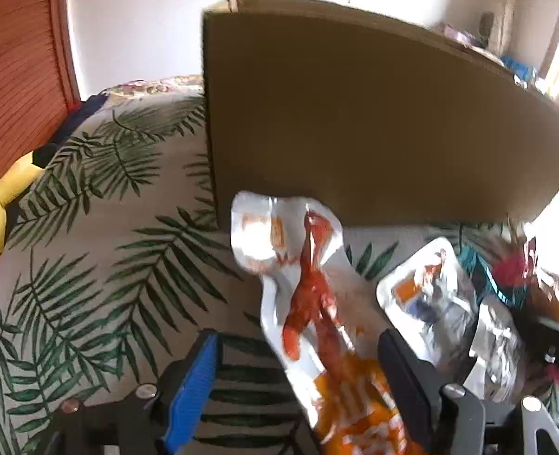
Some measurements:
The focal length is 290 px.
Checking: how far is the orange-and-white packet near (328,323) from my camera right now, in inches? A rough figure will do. Depth: 4 inches.
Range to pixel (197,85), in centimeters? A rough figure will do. Close to 98 centimeters.
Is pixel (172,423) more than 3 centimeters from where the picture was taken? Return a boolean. True
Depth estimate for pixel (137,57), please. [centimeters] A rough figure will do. That's 150 centimeters.
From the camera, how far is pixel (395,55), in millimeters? Roughly 92 millimeters.
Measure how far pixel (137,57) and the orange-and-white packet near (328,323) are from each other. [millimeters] They're about 2095 millimeters apart.
